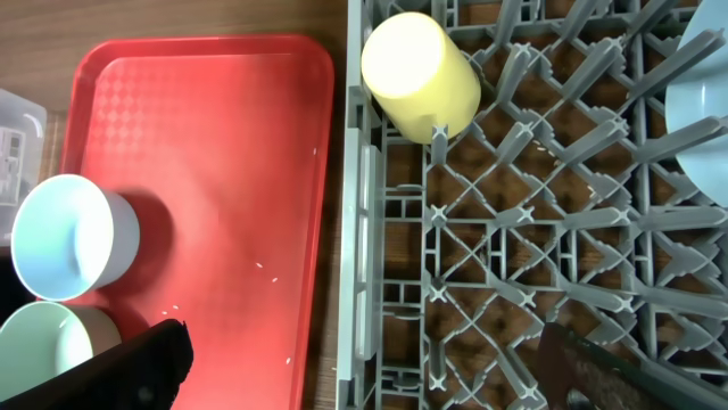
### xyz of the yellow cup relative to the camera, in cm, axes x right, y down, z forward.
(3.8, -7.9, 23.3)

